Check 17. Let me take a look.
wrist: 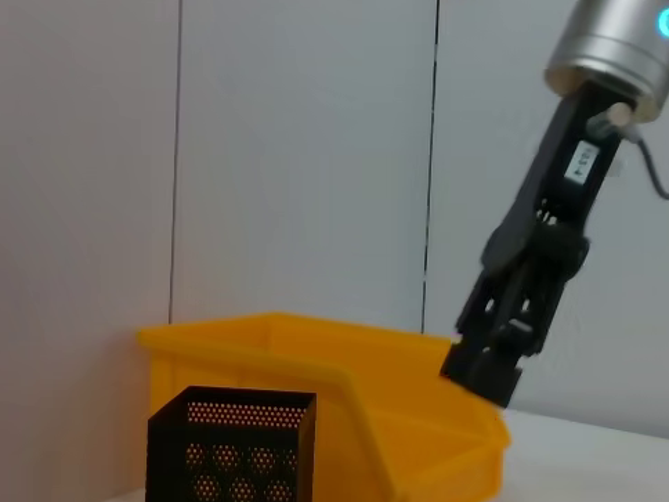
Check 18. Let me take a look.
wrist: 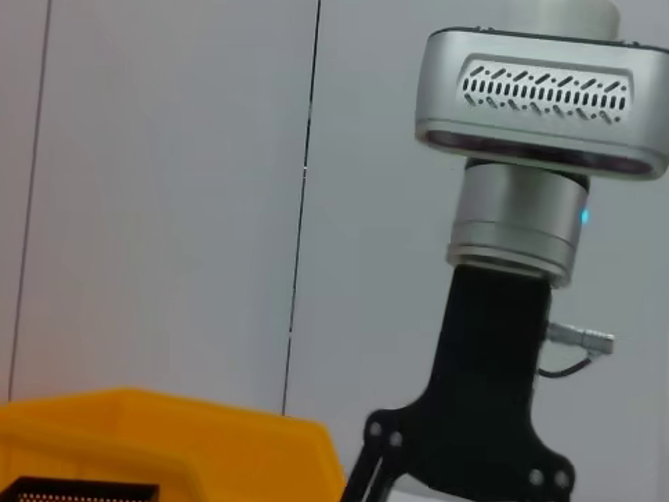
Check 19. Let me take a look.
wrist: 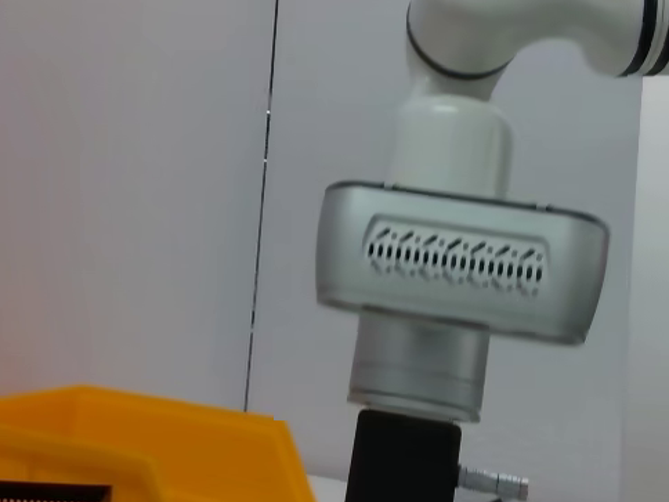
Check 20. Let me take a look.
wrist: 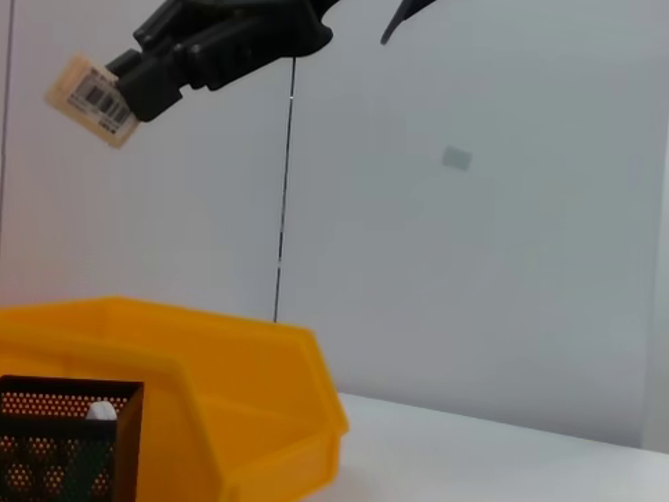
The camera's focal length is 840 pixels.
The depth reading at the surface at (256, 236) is 91.5 centimeters.
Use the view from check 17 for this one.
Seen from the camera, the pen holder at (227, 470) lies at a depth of 39.6 centimeters.
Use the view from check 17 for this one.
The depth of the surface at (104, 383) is 58.5 centimeters.
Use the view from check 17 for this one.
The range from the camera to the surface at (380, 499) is 46.1 centimeters.
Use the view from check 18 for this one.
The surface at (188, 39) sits 75.5 centimeters from the camera.
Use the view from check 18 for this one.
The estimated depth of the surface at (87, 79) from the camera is 64.4 centimeters.
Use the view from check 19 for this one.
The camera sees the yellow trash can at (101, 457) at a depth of 46.2 centimeters.
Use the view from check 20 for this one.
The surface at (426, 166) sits 88.9 centimeters from the camera.
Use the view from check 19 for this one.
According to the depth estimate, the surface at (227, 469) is 57.9 centimeters from the camera.
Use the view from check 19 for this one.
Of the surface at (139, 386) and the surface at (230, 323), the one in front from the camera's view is the surface at (139, 386).
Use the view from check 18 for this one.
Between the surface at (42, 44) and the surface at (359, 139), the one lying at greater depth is the surface at (359, 139).
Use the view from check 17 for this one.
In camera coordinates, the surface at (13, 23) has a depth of 50.3 centimeters.
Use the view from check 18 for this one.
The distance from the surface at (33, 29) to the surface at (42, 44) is 1.2 centimeters.
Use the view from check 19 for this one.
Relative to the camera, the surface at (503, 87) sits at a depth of 86.0 centimeters.
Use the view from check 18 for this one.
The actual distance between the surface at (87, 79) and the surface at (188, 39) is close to 13.7 centimeters.
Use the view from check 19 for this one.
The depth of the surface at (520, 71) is 85.7 centimeters.
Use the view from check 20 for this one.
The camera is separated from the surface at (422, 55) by 88.4 centimeters.
